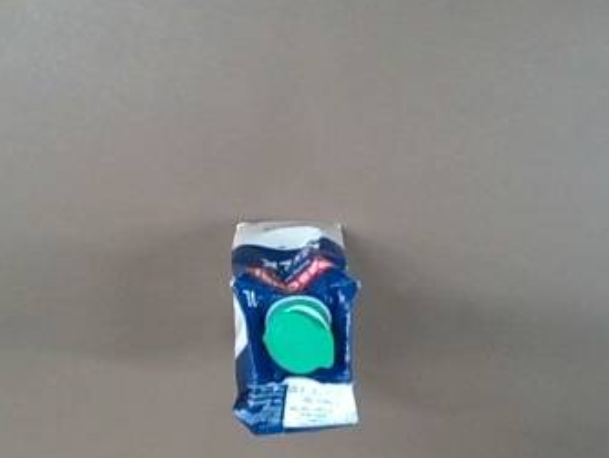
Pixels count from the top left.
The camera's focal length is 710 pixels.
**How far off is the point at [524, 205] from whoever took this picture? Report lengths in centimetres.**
50.9 centimetres

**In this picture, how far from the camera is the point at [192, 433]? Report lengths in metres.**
0.532 metres

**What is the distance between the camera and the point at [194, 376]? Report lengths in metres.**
0.526 metres

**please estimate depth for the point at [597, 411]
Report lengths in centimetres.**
53.1 centimetres

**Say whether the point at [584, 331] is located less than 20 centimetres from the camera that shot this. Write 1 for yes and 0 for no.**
0

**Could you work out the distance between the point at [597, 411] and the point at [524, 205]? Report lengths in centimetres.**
16.8 centimetres

